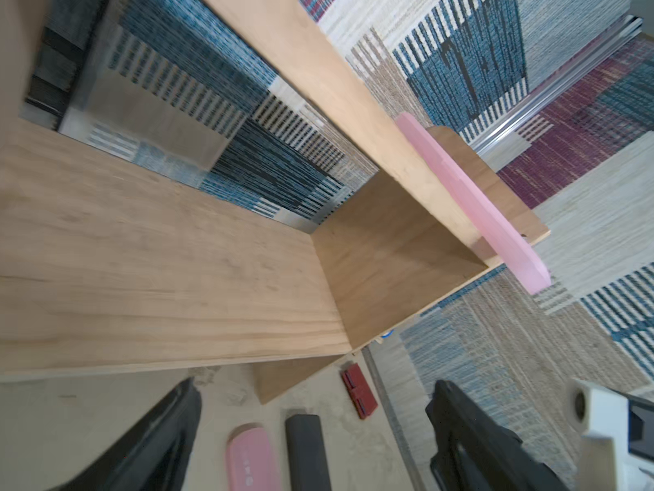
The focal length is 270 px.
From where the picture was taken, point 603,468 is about 19.7cm away.
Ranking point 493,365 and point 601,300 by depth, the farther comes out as point 493,365.
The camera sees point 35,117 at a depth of 38.0cm.
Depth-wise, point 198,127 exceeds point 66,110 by 10.1cm.
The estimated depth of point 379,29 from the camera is 46.3cm.
